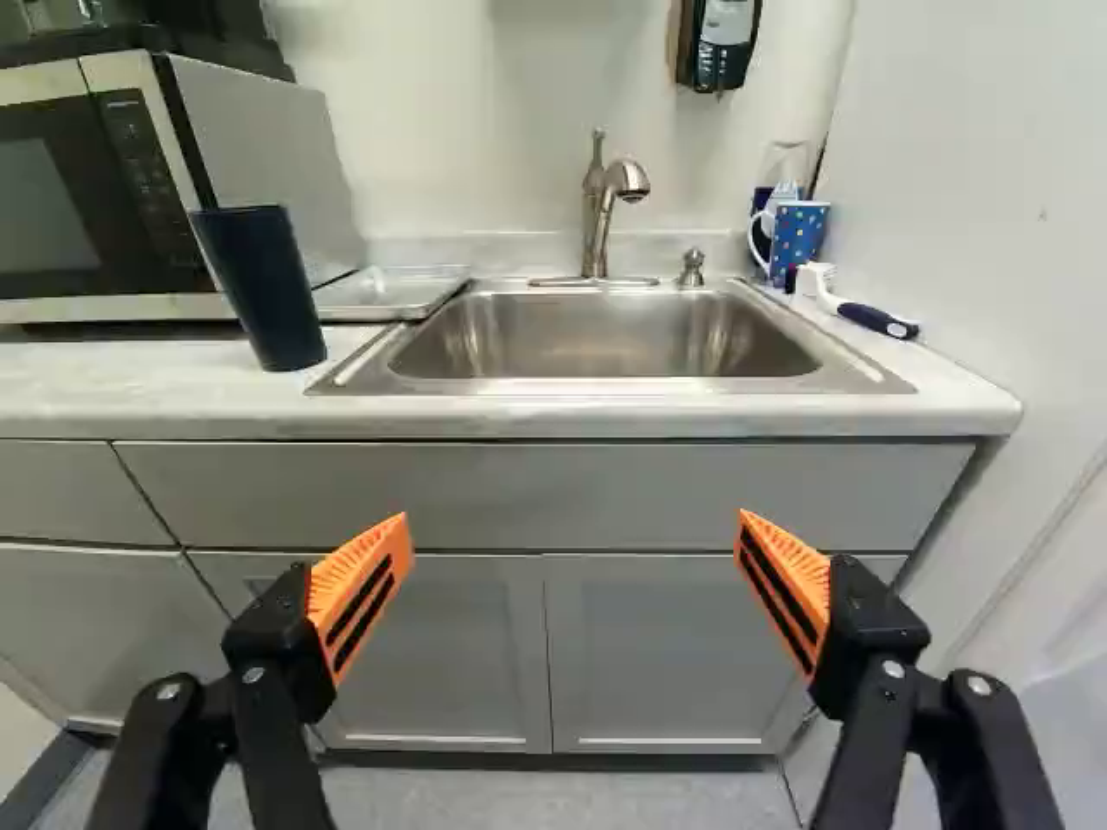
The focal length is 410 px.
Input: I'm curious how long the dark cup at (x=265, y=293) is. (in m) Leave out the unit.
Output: 0.169
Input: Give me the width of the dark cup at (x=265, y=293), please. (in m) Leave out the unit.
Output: 0.084
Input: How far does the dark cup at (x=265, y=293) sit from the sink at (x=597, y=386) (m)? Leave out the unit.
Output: 0.368
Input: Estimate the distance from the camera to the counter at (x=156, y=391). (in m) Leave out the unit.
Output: 0.450
